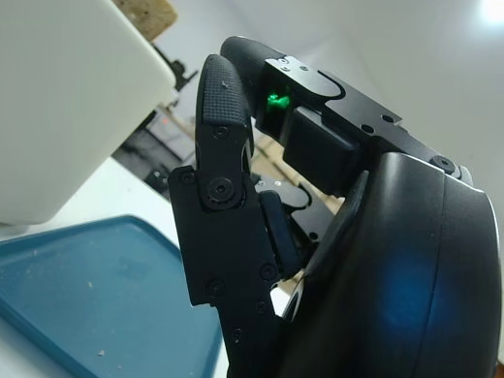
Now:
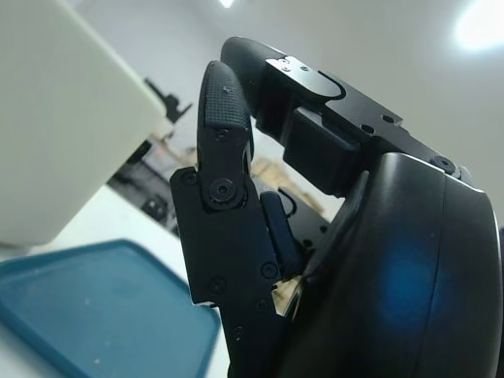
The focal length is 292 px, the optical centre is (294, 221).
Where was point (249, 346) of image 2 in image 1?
on the gripper
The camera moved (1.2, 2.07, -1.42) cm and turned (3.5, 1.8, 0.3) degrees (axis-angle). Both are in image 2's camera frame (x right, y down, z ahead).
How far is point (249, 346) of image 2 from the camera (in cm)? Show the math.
Match in image 1: it moves with the camera, so can't triangulate
Depth ≈ 7.3 cm
